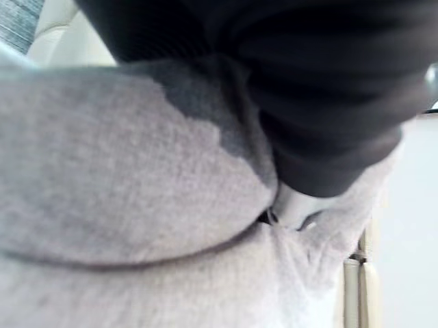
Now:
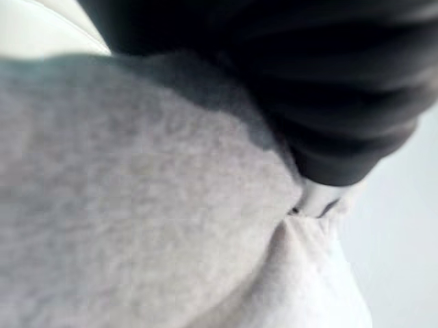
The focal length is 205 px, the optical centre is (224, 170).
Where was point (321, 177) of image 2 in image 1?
on the gripper
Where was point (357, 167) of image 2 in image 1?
on the gripper
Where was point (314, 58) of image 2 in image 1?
on the gripper
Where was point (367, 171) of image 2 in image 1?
on the gripper
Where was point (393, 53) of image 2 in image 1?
on the gripper
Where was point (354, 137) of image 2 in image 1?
on the gripper
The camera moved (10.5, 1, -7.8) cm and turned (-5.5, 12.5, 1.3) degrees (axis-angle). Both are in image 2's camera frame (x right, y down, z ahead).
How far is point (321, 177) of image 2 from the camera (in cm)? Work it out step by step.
Same point in image 1: it moves with the camera, so can't triangulate
Estimated depth ≈ 7.7 cm
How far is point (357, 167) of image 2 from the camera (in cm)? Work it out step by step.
Same point in image 1: it moves with the camera, so can't triangulate
Estimated depth ≈ 6.8 cm
